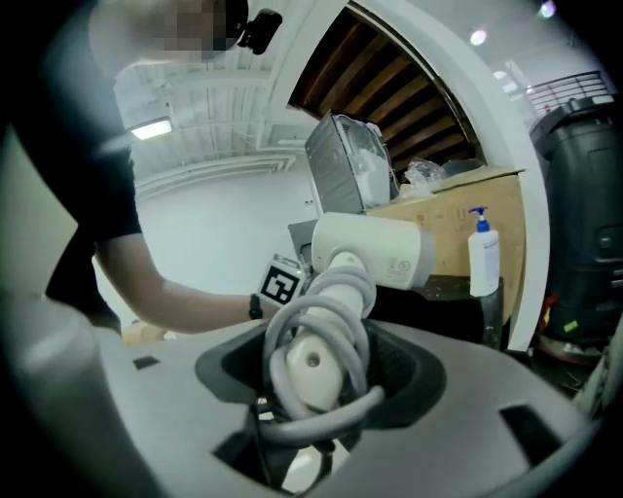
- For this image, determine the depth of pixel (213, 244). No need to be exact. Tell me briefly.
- In this image, the depth of pixel (213, 244) is roughly 7 ft.
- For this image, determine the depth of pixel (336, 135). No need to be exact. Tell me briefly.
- In this image, the depth of pixel (336, 135) is roughly 3 ft.
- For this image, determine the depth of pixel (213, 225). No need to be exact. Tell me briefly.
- In this image, the depth of pixel (213, 225) is roughly 7 ft.
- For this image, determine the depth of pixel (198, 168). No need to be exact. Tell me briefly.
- In this image, the depth of pixel (198, 168) is roughly 6 ft.
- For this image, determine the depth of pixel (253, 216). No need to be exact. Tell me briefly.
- In this image, the depth of pixel (253, 216) is roughly 8 ft.
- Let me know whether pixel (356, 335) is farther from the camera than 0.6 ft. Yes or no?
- no
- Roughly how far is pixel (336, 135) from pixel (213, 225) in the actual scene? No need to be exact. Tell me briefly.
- A string stretched from pixel (336, 135) to pixel (213, 225) would measure 7 ft.
